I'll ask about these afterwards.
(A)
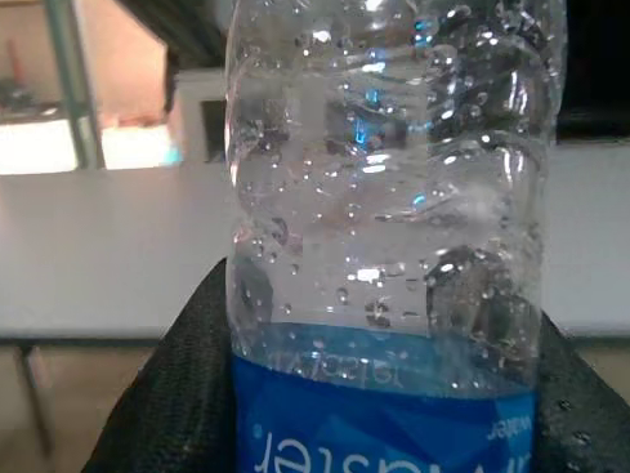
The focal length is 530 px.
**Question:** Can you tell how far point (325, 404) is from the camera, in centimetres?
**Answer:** 6.1 centimetres

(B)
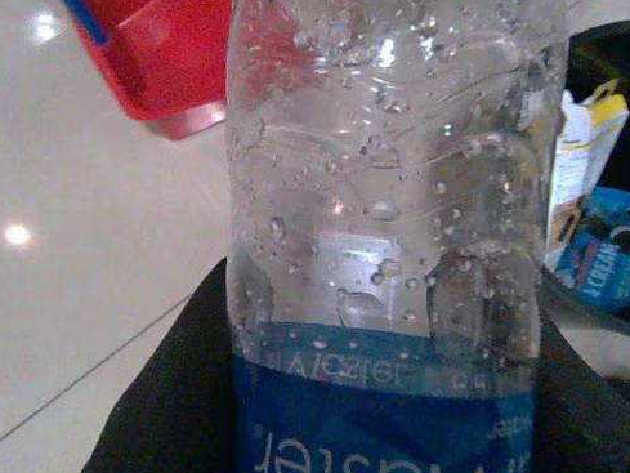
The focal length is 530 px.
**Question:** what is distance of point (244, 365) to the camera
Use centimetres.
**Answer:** 6.5 centimetres

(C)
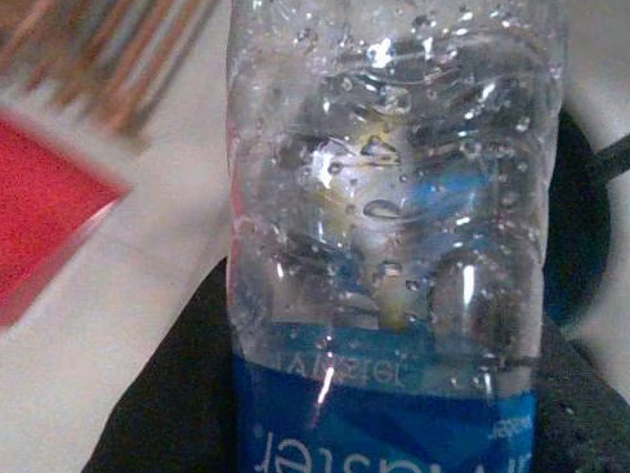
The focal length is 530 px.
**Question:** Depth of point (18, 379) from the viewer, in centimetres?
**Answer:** 58.9 centimetres

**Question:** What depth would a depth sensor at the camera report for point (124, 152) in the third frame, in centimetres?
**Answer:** 64.0 centimetres

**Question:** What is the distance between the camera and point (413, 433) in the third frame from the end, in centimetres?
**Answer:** 6.0 centimetres

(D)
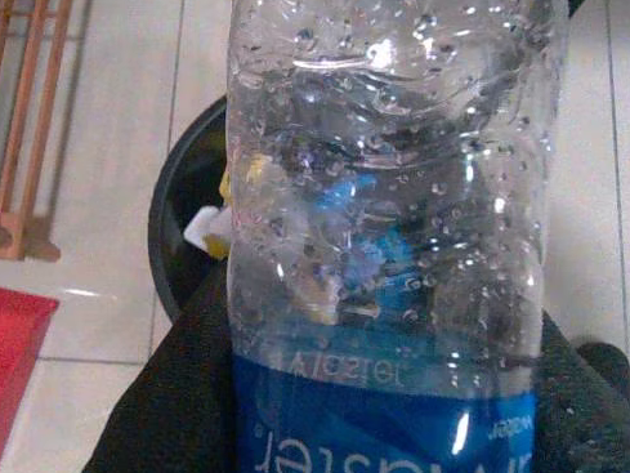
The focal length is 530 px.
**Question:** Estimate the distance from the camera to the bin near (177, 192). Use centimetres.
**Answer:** 40.4 centimetres

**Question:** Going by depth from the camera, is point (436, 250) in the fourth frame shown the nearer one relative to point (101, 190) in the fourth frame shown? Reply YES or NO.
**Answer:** YES

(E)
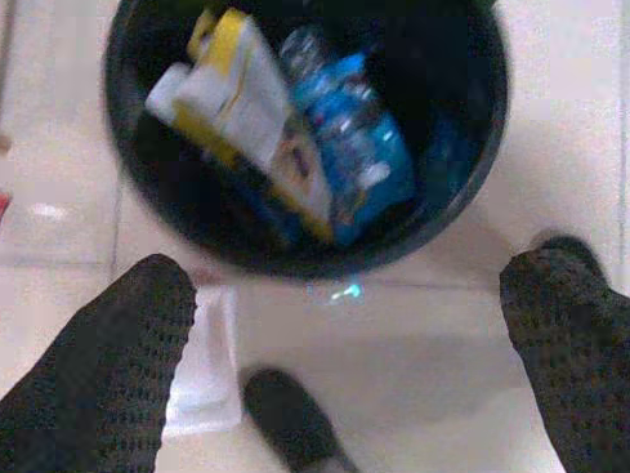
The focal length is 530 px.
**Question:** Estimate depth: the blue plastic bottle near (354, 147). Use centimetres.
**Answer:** 47.2 centimetres

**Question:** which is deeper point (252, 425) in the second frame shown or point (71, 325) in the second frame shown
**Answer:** point (71, 325) in the second frame shown

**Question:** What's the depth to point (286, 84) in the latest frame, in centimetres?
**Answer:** 46.2 centimetres

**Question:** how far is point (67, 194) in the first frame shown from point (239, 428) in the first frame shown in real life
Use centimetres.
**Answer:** 88.7 centimetres

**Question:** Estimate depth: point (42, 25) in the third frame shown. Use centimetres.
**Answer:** 38.7 centimetres

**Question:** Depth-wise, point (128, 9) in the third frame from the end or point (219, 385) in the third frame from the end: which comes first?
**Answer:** point (219, 385) in the third frame from the end

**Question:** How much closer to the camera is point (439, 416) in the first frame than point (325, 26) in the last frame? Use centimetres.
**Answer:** 38.4 centimetres

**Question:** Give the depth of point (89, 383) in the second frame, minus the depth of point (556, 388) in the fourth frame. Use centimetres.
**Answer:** 55.1 centimetres

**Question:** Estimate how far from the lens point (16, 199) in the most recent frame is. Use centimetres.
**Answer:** 54.1 centimetres

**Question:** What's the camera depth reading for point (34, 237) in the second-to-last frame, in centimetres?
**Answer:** 62.5 centimetres

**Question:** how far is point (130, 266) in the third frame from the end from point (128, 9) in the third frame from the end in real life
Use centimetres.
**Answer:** 30.5 centimetres

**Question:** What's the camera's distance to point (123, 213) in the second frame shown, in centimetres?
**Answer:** 66.4 centimetres

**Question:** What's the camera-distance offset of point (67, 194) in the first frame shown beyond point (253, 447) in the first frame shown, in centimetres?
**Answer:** 78.8 centimetres

